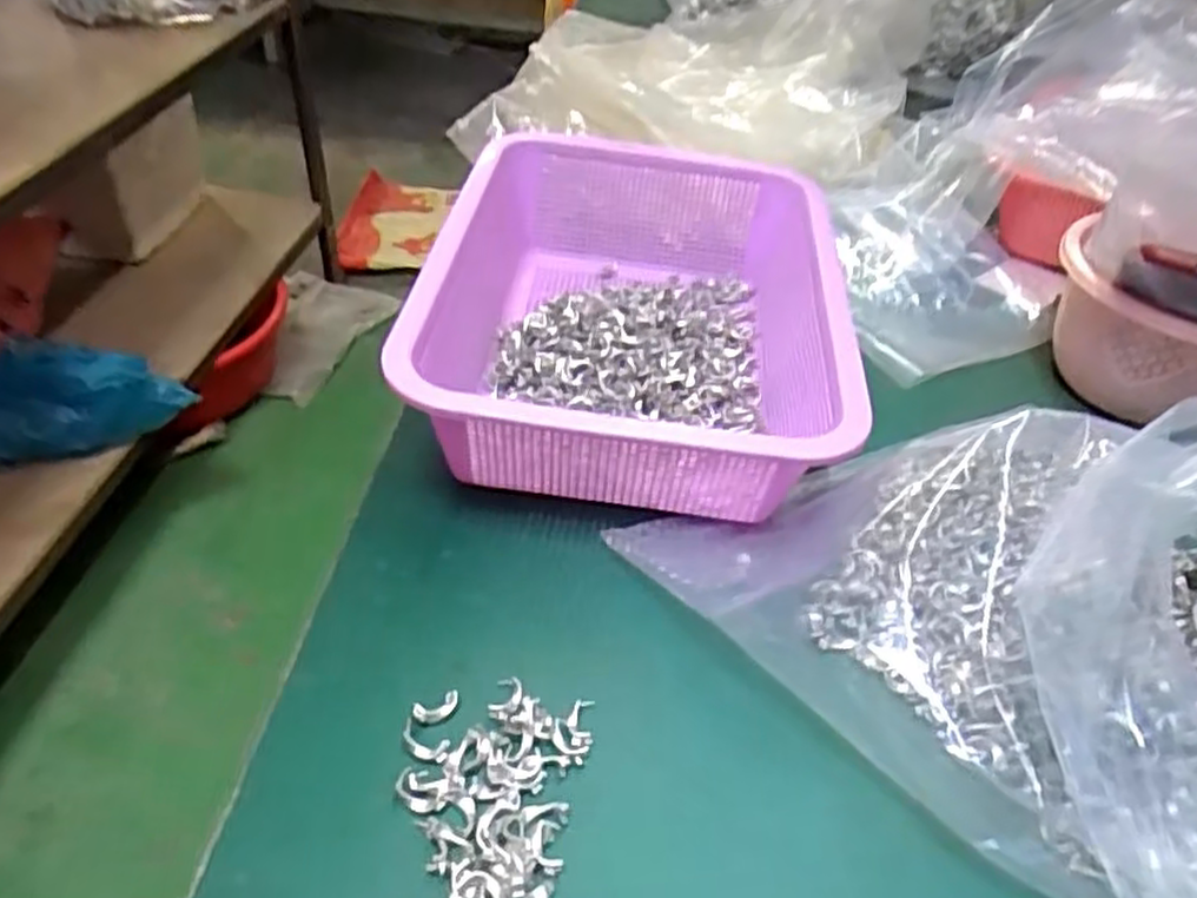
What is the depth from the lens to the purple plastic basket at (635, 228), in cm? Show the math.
Edges: (379, 366), (864, 366)
Actual size across the line of sight ≈ 27.9 cm
Apparent size = 864 - 379 = 485 px
Focal length ≈ 890 px
Depth = focal length × actual size / apparent size = 890 × 27.9 / 485 = 51.2 cm
